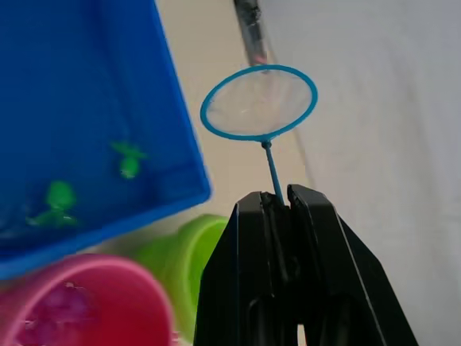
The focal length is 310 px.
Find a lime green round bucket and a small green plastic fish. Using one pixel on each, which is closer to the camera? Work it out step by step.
Lime green round bucket: at (176, 258), depth ≈ 24.3 cm
Small green plastic fish: at (129, 165), depth ≈ 29.7 cm
Depths: 24.3 < 29.7
Closer to the camera: lime green round bucket
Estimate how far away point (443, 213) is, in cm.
63.6
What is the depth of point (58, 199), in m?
0.238
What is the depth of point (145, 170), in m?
0.310
